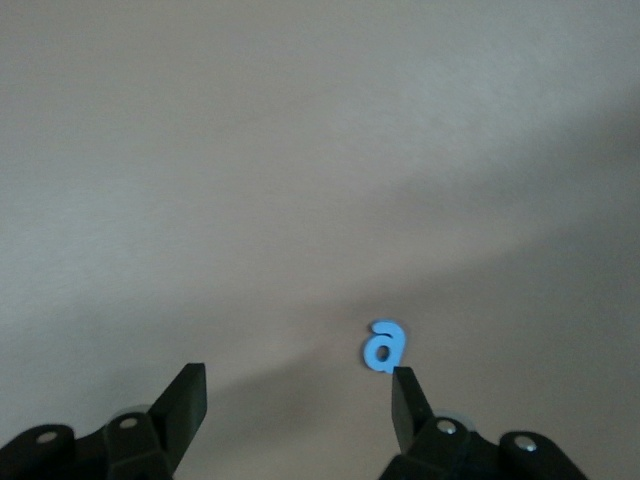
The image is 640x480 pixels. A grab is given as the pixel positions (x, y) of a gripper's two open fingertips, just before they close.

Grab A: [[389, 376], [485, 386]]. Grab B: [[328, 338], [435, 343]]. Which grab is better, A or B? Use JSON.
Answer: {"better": "B", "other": "misses"}

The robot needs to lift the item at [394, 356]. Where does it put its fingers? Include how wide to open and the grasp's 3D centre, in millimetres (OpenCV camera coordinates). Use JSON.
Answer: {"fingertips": [[347, 340], [416, 345]], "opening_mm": 46, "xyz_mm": [39, 65, 256]}

